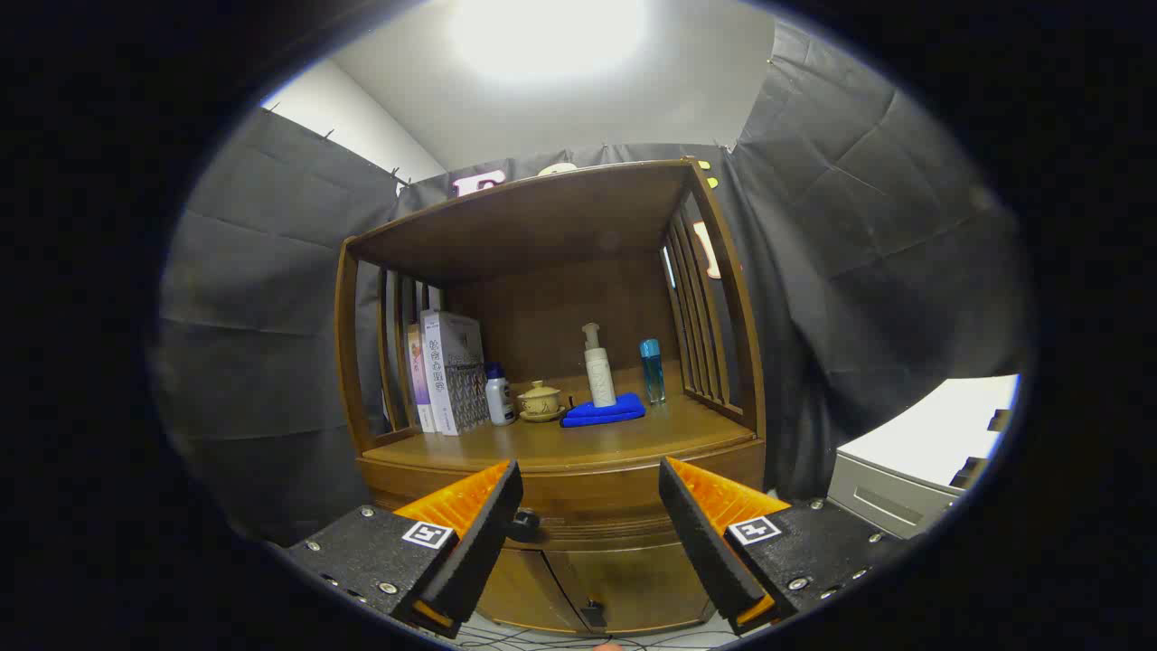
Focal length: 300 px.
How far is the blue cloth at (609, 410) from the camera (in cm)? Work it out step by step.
Real size ≈ 14.8 cm
Edges: (561, 422), (641, 403)
Size in pixels = sqrt((641 - 561)^2 + (422 - 403)^2) = 82 px
Distance = focal length * real size / size in pixels = 300 * 14.8 / 82 = 54.1 cm
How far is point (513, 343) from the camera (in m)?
0.731
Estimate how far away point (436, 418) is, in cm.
51.3
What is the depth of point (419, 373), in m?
0.530
